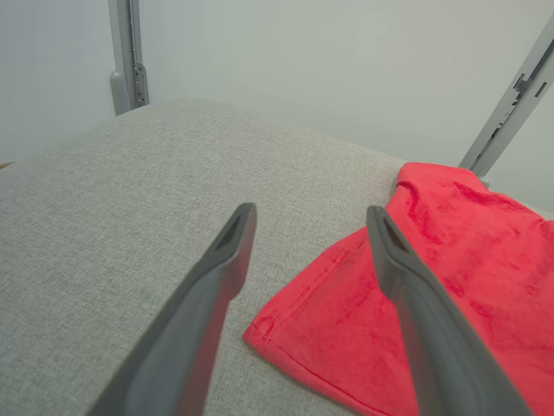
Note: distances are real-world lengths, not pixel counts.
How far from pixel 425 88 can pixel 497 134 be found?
22.3 cm

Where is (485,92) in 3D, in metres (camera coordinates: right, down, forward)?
(0.490, -0.272, 0.600)

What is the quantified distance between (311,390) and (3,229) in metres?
0.24

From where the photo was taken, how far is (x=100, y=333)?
0.17m

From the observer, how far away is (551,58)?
1.715 ft

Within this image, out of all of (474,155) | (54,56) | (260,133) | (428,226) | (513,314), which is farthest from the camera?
(474,155)

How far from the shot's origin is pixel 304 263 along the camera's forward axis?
217 millimetres

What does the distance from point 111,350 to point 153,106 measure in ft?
1.14

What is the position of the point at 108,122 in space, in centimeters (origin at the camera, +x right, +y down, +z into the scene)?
(-21.0, -10.8, 36.3)

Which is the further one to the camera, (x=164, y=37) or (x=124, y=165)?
(x=164, y=37)

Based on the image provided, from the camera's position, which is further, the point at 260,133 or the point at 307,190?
the point at 260,133

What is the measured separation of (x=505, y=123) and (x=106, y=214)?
0.82m

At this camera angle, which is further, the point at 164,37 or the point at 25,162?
the point at 164,37

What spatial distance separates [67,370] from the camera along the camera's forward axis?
0.15 m

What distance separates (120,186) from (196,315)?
0.23 m

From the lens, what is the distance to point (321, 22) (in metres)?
0.64

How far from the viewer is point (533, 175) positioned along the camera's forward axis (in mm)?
660

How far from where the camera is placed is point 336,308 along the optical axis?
0.19 m

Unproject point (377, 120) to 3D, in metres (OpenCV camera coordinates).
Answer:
(0.269, -0.234, 0.721)

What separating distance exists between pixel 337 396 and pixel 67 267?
188 millimetres

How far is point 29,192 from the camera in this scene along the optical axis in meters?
0.24

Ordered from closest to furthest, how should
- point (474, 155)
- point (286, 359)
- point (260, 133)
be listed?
point (286, 359)
point (260, 133)
point (474, 155)

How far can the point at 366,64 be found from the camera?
0.65m
